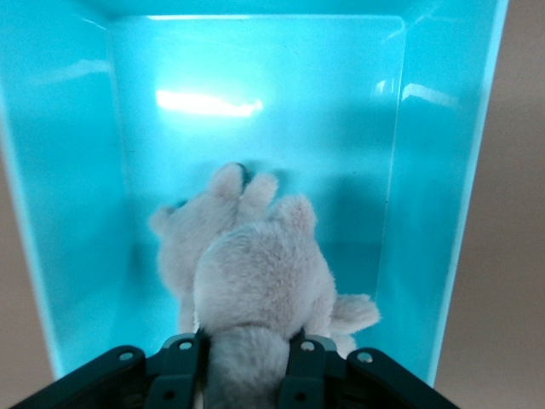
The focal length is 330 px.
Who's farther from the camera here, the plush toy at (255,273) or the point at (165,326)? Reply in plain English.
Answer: Probably the point at (165,326).
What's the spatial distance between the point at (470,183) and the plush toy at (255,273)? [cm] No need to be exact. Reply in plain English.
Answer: My estimate is 12 cm.
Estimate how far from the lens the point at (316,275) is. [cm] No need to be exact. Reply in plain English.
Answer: About 14 cm from the camera.
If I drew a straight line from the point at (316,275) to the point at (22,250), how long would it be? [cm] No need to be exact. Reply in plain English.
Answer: Around 29 cm.
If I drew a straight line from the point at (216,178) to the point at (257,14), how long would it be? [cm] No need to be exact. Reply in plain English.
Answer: They're about 12 cm apart.
